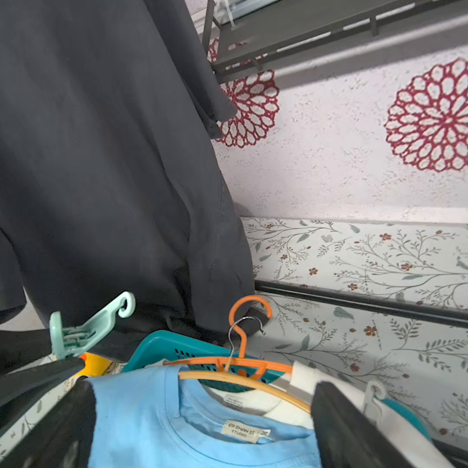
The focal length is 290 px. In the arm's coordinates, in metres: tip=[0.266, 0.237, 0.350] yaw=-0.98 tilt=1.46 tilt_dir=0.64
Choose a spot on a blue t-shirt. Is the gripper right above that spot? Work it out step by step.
Blue t-shirt: at (175, 453)
Going straight down, the gripper lands: below the picture
Error right in the picture ≈ -0.123 m
Error up in the picture ≈ 0.077 m
Picture right, in the arm's axes = (cos(yaw), sin(yaw)) = (cos(-0.98), sin(-0.98)) = (0.557, -0.830)
Picture up, in the arm's axes = (-sin(yaw), cos(yaw)) = (0.830, 0.557)
Move = error right × picture right + error up × picture up = -0.123 × (0.557, -0.830) + 0.077 × (0.830, 0.557) = (-0.005, 0.145) m
Target = tip + move = (0.266, 0.237) + (-0.005, 0.145) = (0.261, 0.382) m
Length of the move = √((-0.005)² + 0.145²) = 0.145 m
Lined up (within 0.02 m)? 0.145 ≥ 0.02, so no
